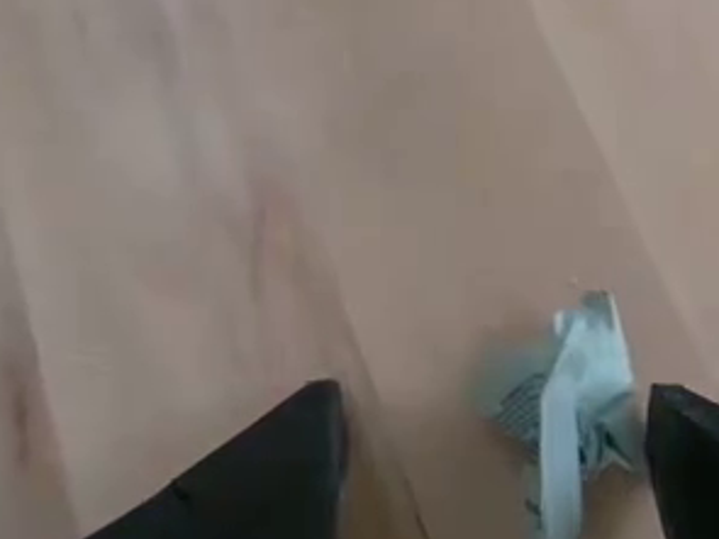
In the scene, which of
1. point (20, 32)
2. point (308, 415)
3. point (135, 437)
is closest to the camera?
point (308, 415)

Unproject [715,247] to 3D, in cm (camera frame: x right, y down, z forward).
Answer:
(5.6, -0.3, 12.0)

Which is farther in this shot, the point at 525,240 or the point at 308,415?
the point at 525,240

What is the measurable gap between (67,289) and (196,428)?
0.098 feet

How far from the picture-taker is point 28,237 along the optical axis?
0.418ft

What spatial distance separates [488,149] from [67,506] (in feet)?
0.27

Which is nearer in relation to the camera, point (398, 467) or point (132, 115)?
point (398, 467)

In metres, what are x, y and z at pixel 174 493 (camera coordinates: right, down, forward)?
(-0.017, 0.021, 0.074)

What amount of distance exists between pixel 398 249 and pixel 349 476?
3.5cm

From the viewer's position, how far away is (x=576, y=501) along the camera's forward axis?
0.345ft

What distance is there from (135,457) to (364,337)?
3.7cm

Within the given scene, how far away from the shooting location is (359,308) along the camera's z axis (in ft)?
0.39

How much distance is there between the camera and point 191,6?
14.0cm

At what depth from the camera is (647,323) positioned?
11.7 centimetres

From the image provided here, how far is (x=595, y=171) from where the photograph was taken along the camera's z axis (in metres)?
0.12

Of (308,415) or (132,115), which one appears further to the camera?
(132,115)

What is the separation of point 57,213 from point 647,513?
10.0 centimetres

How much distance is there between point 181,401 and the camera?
0.385 feet

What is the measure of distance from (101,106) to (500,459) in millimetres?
86

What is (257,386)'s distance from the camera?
4.62 inches

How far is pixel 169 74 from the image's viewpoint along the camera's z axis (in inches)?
5.35

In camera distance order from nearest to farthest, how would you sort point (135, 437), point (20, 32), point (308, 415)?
point (308, 415)
point (135, 437)
point (20, 32)

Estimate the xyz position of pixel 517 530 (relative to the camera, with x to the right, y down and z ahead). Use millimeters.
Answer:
(22, 37, 108)
